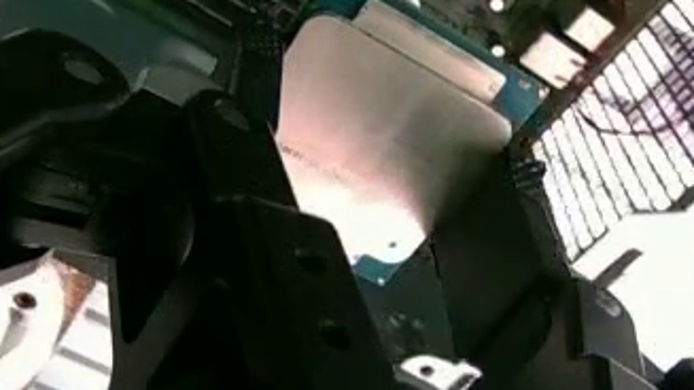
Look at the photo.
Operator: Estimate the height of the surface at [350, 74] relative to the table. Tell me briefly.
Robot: Its height is 21.7 centimeters.
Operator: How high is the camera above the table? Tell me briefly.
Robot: The camera is at 33.9 centimeters.
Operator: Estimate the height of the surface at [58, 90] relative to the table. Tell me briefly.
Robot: It's 25.3 centimeters up.
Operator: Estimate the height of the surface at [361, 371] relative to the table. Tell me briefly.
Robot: Its height is 28.9 centimeters.
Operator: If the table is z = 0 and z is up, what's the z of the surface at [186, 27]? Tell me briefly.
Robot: Its height is 0.0 centimeters.
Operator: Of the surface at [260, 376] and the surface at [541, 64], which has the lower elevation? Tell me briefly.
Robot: The surface at [541, 64] is lower.
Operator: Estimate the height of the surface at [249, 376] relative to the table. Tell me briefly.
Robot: It's 28.9 centimeters up.
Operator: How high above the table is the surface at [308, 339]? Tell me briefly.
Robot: Its height is 28.7 centimeters.
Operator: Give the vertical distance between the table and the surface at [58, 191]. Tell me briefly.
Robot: Its height is 25.9 centimeters.
